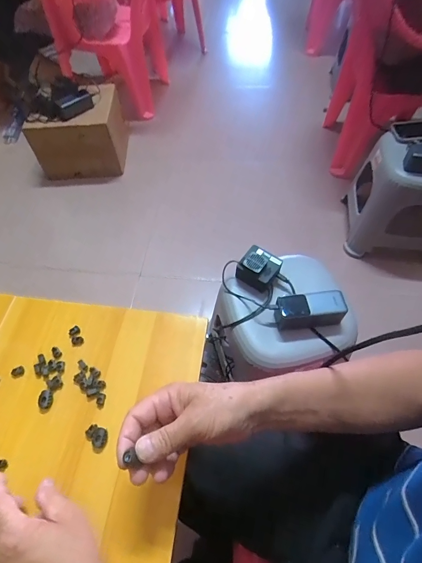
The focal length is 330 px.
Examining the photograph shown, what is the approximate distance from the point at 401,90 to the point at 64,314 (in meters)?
1.224

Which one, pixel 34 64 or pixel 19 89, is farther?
pixel 19 89

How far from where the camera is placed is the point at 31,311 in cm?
48.2

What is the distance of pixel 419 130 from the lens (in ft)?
3.227

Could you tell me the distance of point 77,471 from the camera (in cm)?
37.5

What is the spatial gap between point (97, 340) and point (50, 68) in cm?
129.0

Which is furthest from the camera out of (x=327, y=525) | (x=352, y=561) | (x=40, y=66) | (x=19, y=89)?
(x=19, y=89)

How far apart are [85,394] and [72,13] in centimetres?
137.0

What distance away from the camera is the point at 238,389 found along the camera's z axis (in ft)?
1.037

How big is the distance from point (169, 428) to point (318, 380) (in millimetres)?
158

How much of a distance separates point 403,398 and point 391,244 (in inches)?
33.53

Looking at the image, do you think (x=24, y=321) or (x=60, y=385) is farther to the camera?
(x=24, y=321)

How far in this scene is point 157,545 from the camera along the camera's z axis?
332mm

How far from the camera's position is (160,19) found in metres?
1.937

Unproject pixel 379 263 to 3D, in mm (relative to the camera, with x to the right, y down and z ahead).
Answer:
(569, -58, 1140)

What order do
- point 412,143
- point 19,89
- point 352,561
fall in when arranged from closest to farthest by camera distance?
point 352,561, point 412,143, point 19,89

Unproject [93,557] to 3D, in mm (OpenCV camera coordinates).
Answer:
(-106, 248, 287)

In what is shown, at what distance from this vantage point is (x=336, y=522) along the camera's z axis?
39.3 cm

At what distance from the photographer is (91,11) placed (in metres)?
1.217

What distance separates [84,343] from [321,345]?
0.448 meters

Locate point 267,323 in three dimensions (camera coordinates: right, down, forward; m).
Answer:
(0.116, 0.088, 0.689)

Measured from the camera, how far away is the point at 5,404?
0.417m

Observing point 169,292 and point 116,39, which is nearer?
point 169,292
